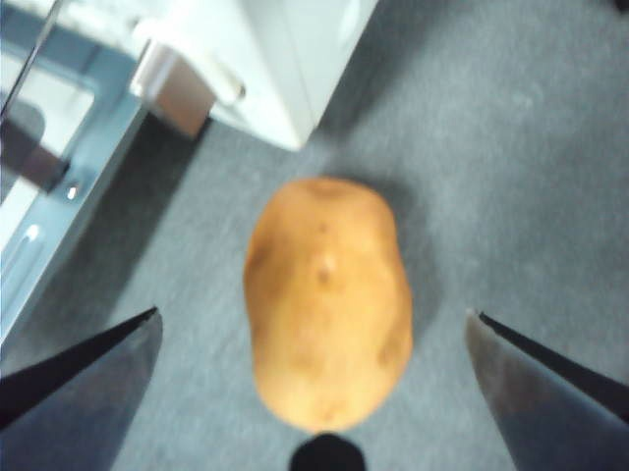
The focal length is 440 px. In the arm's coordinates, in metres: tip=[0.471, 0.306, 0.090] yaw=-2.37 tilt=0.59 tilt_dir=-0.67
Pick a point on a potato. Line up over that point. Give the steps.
Potato: pixel (328, 300)
Where the gripper would land: (324, 320)
Error right in the picture ~ 0.002 m
Error up in the picture ~ 0.006 m
Picture right, in the arm's axes = (cos(yaw), sin(yaw)) = (cos(-2.37), sin(-2.37)) = (-0.717, -0.697)
Picture up, in the arm's axes = (-sin(yaw), cos(yaw)) = (0.697, -0.717)
Move = error right * picture right + error up * picture up = 0.002 * (-0.717, -0.697) + 0.006 * (0.697, -0.717) = (0.003, -0.006) m
New position = tip + move = (0.471, 0.306) + (0.003, -0.006) = (0.474, 0.300) m
Distance to move = sqrt(0.003**2 + (-0.006)**2) = 0.007 m
Lined up to begin with (within 0.02 m)? 0.007 < 0.02, so yes
